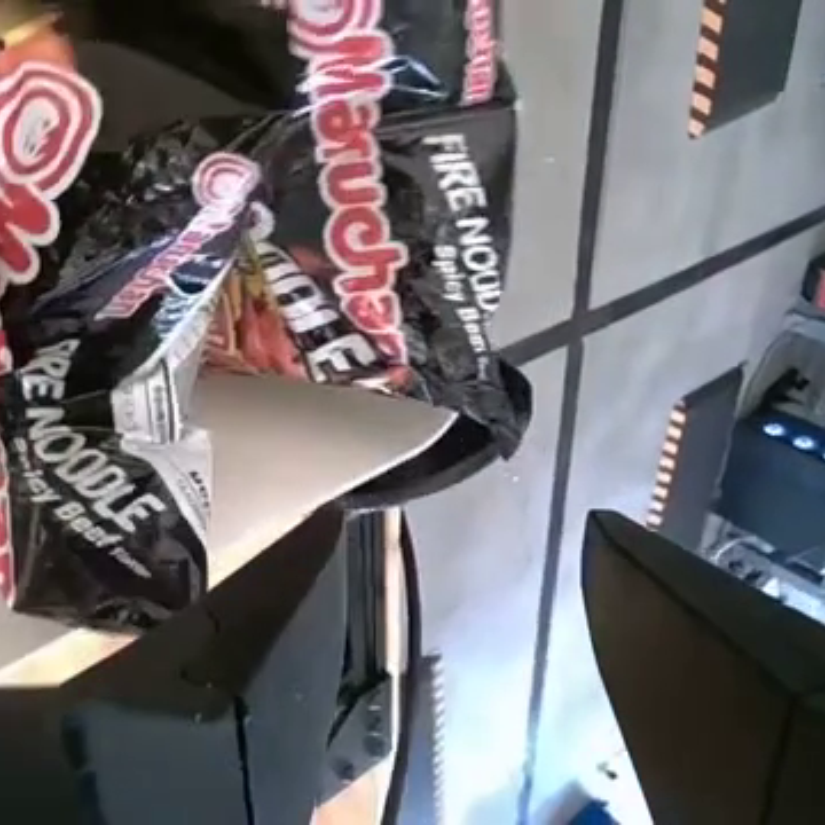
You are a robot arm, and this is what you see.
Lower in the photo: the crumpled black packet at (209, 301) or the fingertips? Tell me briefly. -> In the photo, the fingertips appear lower than the crumpled black packet at (209, 301).
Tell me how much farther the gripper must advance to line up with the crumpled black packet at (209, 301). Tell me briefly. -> Still 4.9 cm.
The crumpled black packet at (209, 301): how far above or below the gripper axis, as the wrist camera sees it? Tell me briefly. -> Around 2.6 cm up, I think.
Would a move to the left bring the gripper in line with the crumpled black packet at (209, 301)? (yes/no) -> Yes
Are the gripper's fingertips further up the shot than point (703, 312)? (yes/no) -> No.
